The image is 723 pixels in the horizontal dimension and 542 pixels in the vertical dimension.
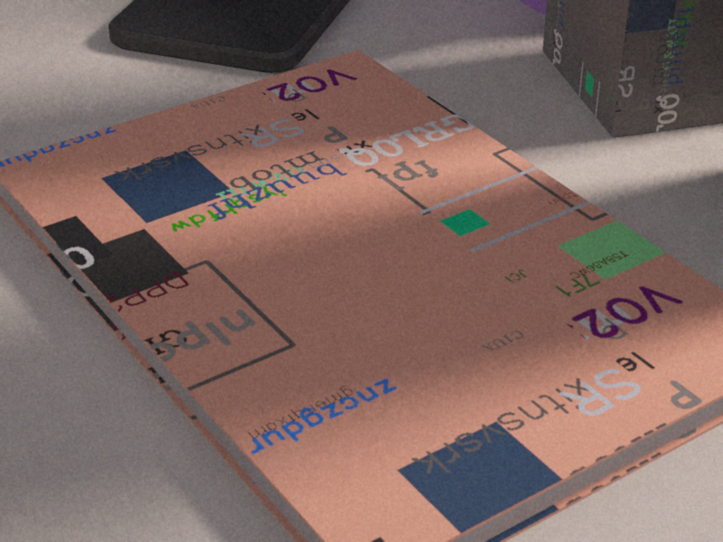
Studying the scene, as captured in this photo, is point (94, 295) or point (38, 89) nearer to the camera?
point (94, 295)

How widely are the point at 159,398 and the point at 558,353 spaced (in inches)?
4.13

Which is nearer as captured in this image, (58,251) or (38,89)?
(58,251)

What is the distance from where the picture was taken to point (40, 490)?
33.4cm

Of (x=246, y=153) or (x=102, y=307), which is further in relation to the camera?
(x=246, y=153)

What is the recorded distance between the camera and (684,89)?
1.532 ft

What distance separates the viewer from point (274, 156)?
44.0 cm

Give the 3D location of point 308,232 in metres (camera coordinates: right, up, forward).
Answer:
(-0.016, 0.011, 0.405)

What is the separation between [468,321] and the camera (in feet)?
1.22

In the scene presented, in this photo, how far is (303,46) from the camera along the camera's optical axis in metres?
0.51

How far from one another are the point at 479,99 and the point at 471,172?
0.07m

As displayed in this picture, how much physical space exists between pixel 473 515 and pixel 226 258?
0.12 metres

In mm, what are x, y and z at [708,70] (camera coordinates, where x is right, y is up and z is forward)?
(117, 67, 465)

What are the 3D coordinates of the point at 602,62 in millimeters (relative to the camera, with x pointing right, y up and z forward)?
(82, 71, 469)

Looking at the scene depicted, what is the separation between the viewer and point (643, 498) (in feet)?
1.09

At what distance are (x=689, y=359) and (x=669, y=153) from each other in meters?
0.12

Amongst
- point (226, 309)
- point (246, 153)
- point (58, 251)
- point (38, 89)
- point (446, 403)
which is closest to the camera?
point (446, 403)

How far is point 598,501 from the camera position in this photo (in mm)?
331

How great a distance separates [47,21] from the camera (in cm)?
54.5

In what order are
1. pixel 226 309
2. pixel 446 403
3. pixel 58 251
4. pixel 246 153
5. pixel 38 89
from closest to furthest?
pixel 446 403, pixel 226 309, pixel 58 251, pixel 246 153, pixel 38 89

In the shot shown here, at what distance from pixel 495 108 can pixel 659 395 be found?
0.17 meters

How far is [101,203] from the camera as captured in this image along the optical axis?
0.42 m
